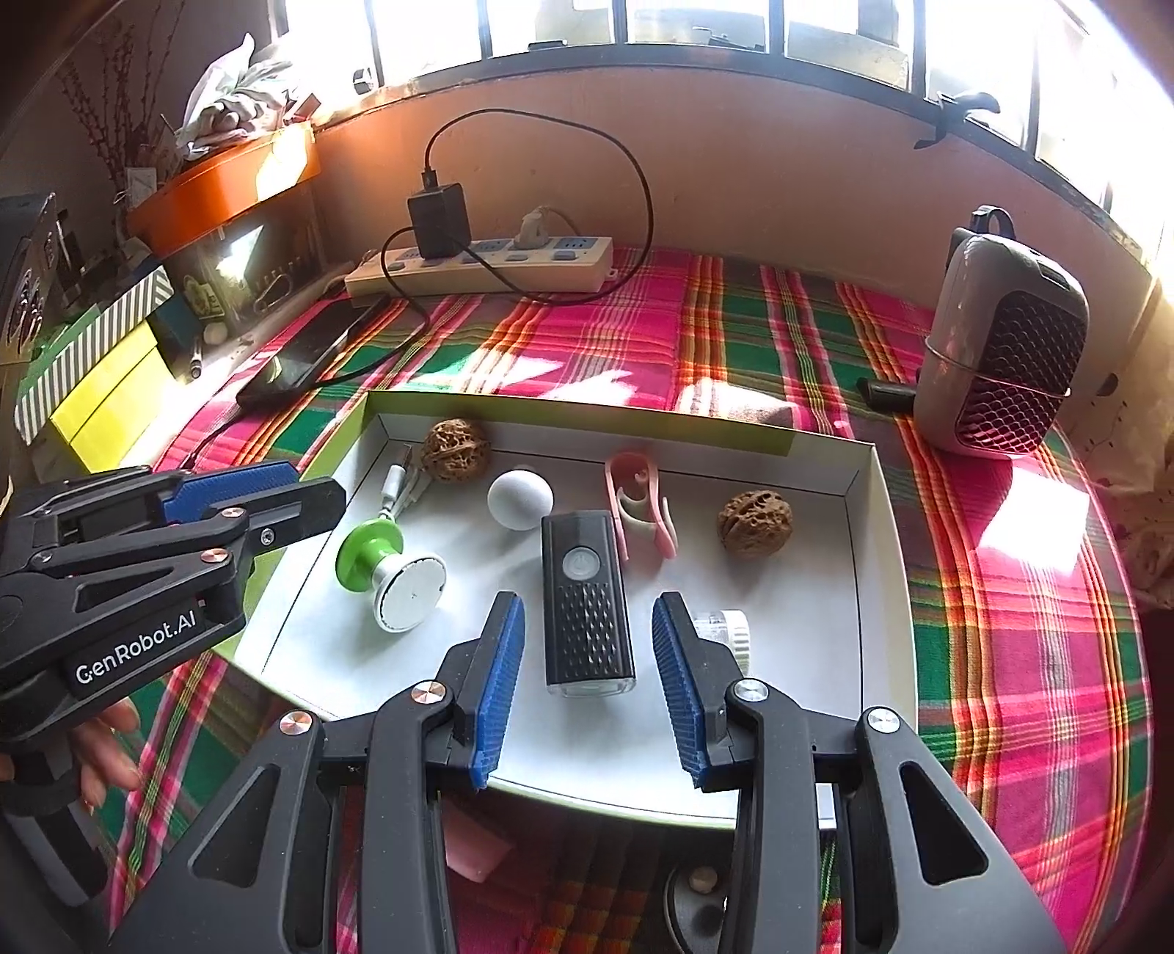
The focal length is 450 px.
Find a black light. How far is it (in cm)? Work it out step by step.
Location: (588, 602)
Opposite edges: (545, 605), (626, 601)
Apparent size = sqrt((626 - 545)^2 + (605 - 601)^2) = 81 px
Physical size: about 2.6 cm
Distance from the camera = focal length * physical size / apparent size = 450 * 2.6 / 81 = 14.4 cm
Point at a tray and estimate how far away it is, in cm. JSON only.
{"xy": [874, 558], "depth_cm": 14.9}
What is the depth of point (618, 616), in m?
0.14
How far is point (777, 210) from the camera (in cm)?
33.8
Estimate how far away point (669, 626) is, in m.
0.10
